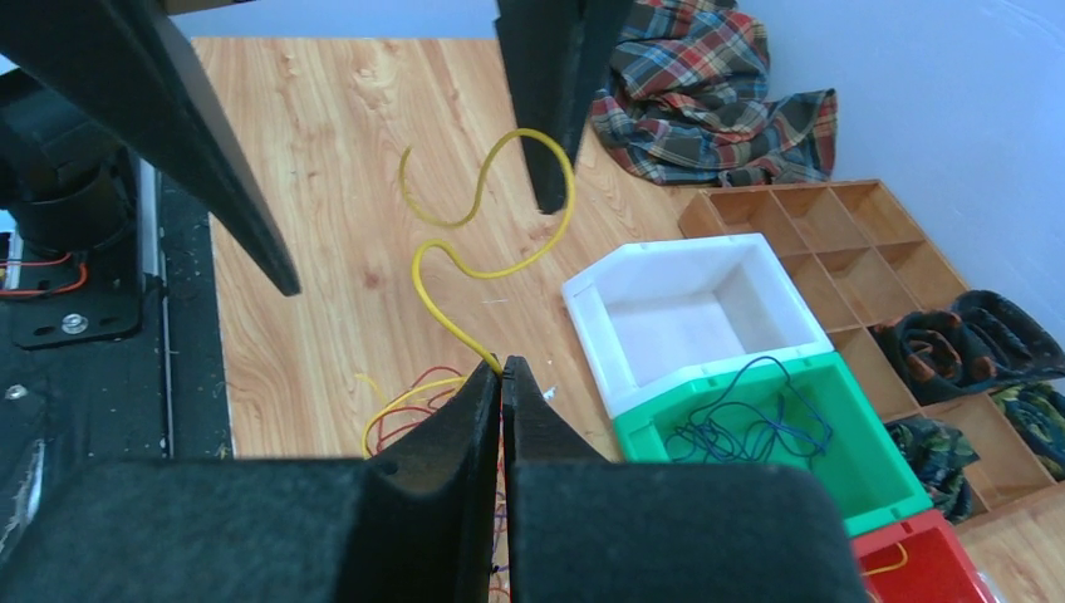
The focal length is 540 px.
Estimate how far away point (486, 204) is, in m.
0.530
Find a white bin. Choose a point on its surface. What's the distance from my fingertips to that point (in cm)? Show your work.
Where the fingertips would meet: at (505, 369), depth ~ 14.9 cm
White bin: at (686, 307), depth ~ 51.2 cm
Forward = object depth - fingertip depth = 51.2 - 14.9 = 36.3 cm
Right of the fingertips ~ 15.7 cm
Down from the fingertips ~ -1.1 cm
Straight-line distance = sqrt(forward**2 + right**2 + down**2) = sqrt(36.3**2 + 15.7**2 + (-1.1)**2) = 39.6 cm
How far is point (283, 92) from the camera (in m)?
0.552
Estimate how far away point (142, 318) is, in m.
0.387
